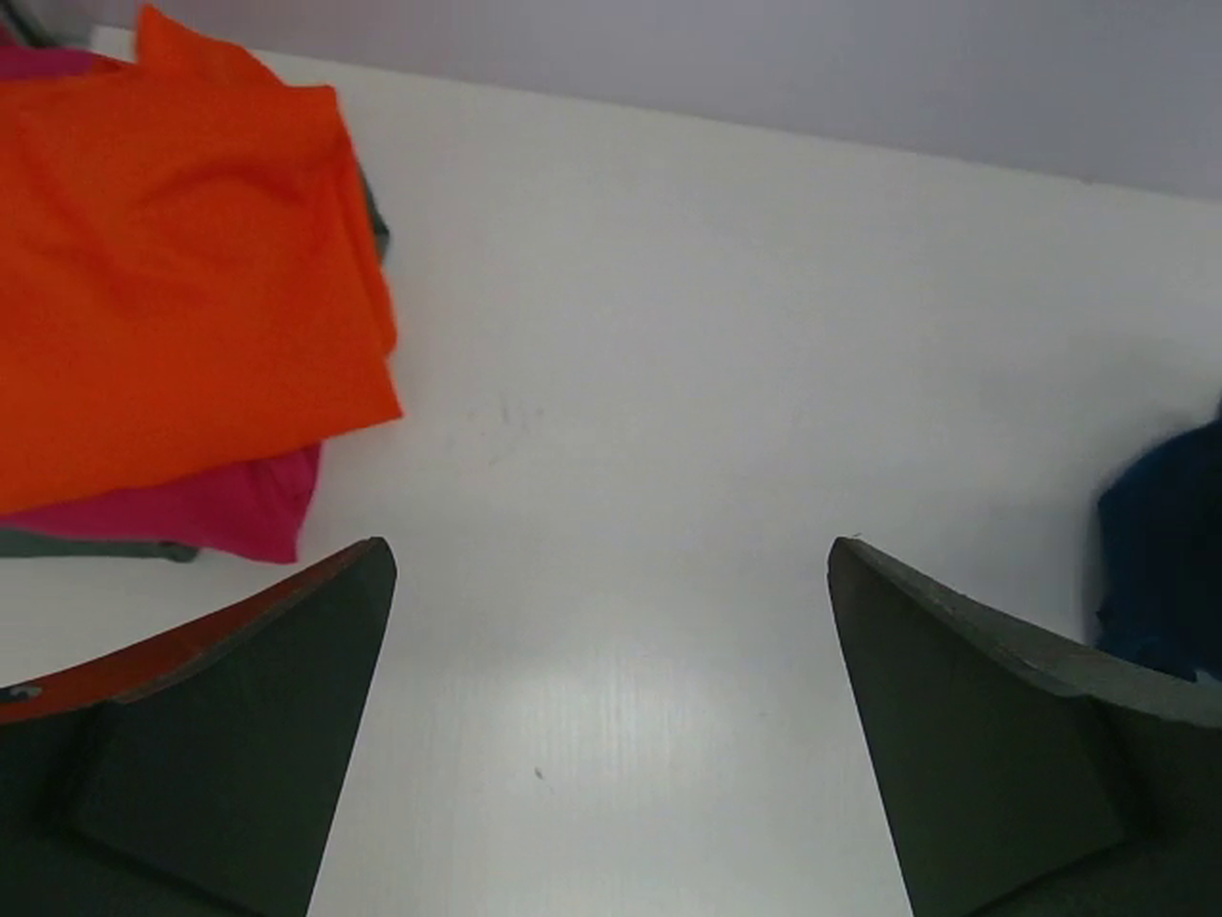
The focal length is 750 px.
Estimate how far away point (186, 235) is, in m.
0.337
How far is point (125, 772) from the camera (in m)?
0.070
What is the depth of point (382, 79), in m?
0.479
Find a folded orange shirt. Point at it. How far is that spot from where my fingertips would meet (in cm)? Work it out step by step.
Where the fingertips would meet: at (607, 556), depth ≈ 14.9 cm
Folded orange shirt: at (172, 268), depth ≈ 33.4 cm
Ahead = object depth - fingertip depth = 33.4 - 14.9 = 18.5 cm
Right of the fingertips ≈ -19.8 cm
Down from the fingertips ≈ -10.8 cm
Total distance = sqrt(ahead^2 + right^2 + down^2) = sqrt(18.5^2 + (-19.8)^2 + (-10.8)^2) = 29.2 cm
